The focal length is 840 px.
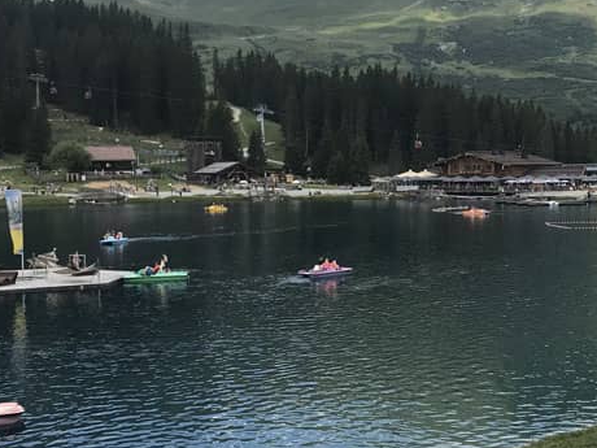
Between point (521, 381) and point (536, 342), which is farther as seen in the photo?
point (536, 342)

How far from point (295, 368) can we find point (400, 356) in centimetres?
693

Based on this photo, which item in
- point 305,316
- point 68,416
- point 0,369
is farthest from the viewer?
point 305,316

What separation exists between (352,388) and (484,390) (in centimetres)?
739

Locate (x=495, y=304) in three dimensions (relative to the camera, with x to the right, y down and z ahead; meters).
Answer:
(17.09, 7.06, 71.51)

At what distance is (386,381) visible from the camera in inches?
1902

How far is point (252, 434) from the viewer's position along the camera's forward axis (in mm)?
40171

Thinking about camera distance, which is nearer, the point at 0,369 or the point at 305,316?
the point at 0,369

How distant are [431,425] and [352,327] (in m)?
24.5

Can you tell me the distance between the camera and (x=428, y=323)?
64061 mm

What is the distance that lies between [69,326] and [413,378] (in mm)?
31680

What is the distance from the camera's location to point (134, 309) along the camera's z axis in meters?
75.0

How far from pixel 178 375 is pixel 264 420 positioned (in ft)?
36.7

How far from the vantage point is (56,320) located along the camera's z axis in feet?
235

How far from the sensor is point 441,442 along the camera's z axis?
36.8 metres

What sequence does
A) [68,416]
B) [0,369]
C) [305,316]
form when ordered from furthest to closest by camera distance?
[305,316], [0,369], [68,416]

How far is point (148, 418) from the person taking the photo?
43538 mm

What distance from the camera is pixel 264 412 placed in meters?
43.6

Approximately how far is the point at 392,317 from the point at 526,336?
1257 centimetres

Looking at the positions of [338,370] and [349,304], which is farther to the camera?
[349,304]

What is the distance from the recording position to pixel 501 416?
40.4 m

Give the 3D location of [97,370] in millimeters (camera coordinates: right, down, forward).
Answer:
(-12186, 9141, 54366)

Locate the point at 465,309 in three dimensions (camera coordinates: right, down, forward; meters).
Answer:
(14.01, 7.25, 69.37)
